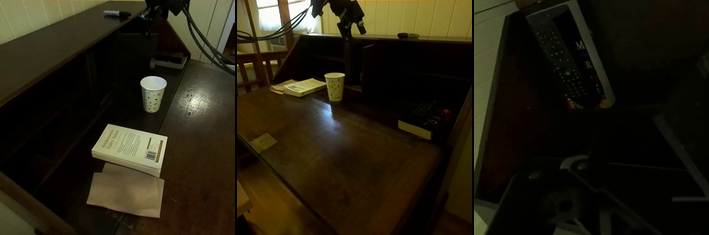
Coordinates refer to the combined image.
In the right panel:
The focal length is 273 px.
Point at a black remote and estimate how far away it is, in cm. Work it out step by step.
Location: (562, 55)
Edge pixels: (550, 7), (596, 108)
Apparent span = sqrt((596 - 550)^2 + (108 - 7)^2) = 111 px
Actual span: about 18.5 cm
Depth = focal length * actual span / apparent span = 273 * 18.5 / 111 = 45.5 cm
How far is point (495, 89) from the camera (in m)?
0.477
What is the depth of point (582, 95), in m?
0.485
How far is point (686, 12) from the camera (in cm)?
37.6
